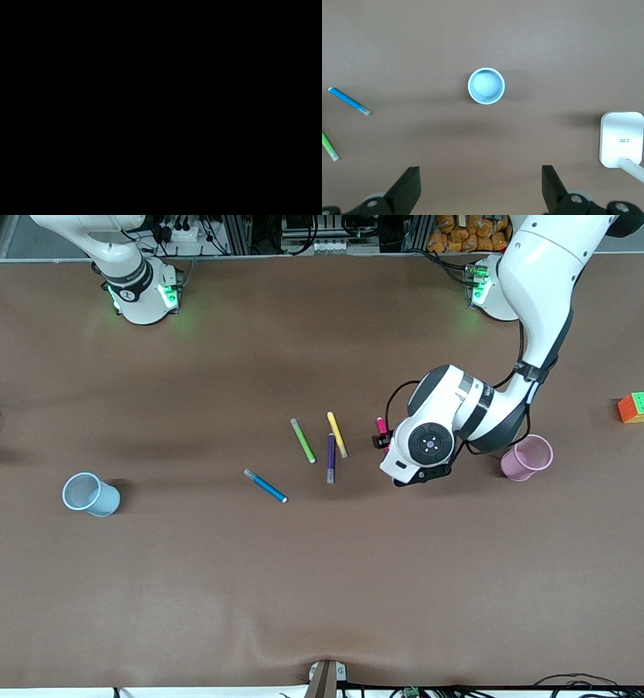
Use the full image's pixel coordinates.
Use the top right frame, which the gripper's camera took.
**Would moving the gripper 700mm in its pointing direction leave it still before the blue cup seen at (486, 85)?**
No.

**Say whether I should move up or down, in my camera's view, to point at the blue cup seen at (486, 85).**
Up.

